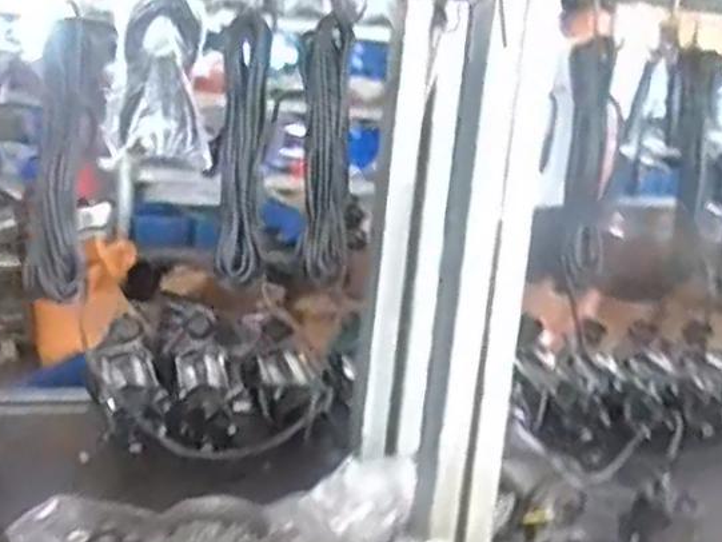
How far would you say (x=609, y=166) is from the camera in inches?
58.02

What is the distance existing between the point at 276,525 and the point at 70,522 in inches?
10.34

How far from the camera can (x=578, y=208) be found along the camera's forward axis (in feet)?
4.90

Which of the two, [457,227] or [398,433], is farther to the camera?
[398,433]

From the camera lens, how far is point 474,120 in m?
1.08

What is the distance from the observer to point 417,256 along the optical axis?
1304mm

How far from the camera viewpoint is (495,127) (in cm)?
107.2

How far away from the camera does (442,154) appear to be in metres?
1.30

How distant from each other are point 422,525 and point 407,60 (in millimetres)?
575

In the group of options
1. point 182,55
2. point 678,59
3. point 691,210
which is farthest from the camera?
point 691,210

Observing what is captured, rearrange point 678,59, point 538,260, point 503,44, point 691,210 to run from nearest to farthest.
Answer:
point 503,44, point 678,59, point 691,210, point 538,260

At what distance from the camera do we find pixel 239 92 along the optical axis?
4.229 ft

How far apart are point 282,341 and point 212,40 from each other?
582 mm

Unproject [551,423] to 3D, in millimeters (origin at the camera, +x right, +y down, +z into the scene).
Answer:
(313, 251, 1629)

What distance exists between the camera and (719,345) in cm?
192.0

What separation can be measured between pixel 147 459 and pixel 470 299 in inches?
23.04

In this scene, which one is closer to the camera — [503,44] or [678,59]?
[503,44]

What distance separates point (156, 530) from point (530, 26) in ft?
2.46

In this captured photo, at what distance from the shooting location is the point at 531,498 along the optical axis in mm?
1309

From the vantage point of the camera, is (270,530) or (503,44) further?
(270,530)

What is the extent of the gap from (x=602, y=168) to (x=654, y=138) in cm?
12.4

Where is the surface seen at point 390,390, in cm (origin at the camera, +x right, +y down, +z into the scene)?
(4.0, 16.2, 133.4)

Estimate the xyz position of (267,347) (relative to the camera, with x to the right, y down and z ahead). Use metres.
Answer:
(-0.159, 0.131, 1.670)
